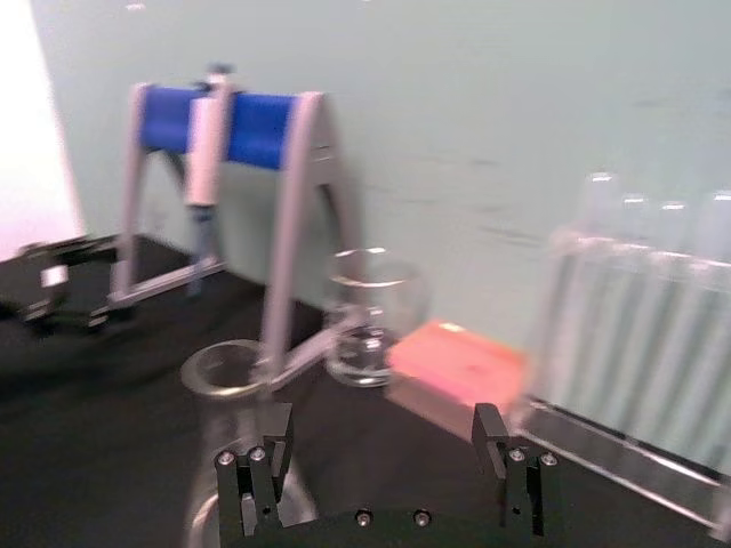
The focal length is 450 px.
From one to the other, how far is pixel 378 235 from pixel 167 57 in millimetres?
423

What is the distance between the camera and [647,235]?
338 mm

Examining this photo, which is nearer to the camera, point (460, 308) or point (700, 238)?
point (700, 238)

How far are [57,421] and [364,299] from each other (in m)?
0.29

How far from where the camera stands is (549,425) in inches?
15.97

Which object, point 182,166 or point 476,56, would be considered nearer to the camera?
point 476,56

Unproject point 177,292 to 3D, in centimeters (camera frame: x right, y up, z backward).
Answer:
(-25.8, -2.6, -62.5)

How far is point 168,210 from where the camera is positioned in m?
0.78

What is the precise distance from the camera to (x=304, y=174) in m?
0.40

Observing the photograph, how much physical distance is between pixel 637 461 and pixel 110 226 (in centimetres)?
98.7

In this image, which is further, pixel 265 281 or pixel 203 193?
pixel 265 281

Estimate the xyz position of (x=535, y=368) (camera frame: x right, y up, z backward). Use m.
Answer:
(0.161, -0.088, -0.419)

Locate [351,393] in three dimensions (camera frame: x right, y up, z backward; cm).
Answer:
(-1.1, -11.7, -44.3)

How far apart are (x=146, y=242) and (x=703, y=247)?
801mm

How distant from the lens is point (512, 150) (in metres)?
0.38

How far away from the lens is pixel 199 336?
0.53 m

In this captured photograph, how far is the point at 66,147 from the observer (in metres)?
0.96

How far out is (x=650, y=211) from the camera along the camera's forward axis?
13.15 inches

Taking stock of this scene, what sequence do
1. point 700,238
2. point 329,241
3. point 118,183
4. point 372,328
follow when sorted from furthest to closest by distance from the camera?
point 118,183 > point 329,241 > point 372,328 > point 700,238

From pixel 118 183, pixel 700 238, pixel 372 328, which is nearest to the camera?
pixel 700 238

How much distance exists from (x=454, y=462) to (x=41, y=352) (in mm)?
446

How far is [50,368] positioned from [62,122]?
0.70 m

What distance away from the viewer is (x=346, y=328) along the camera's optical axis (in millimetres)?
428
